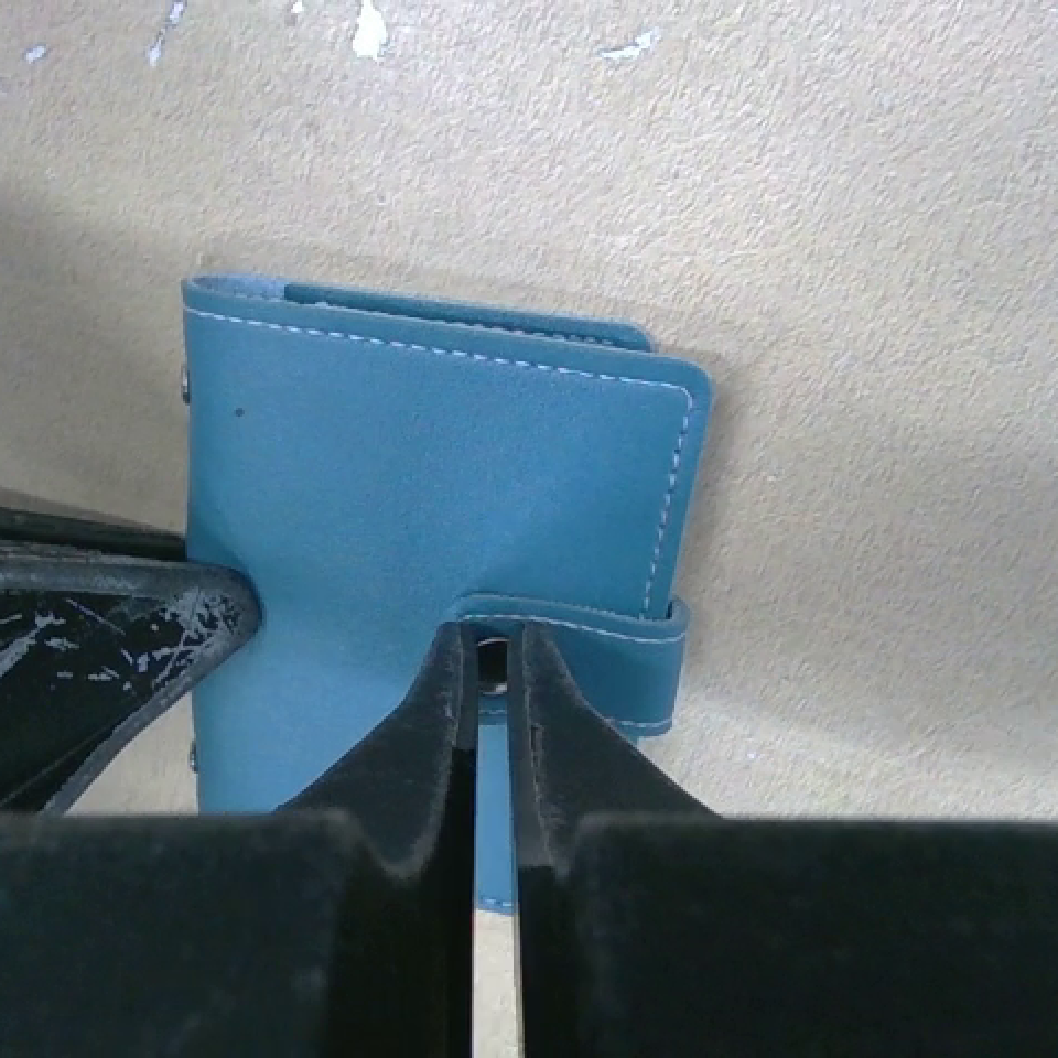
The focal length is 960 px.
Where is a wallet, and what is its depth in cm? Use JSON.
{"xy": [444, 450], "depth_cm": 14.2}
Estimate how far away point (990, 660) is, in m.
0.153
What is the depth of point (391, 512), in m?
0.148
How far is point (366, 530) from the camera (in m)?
0.150
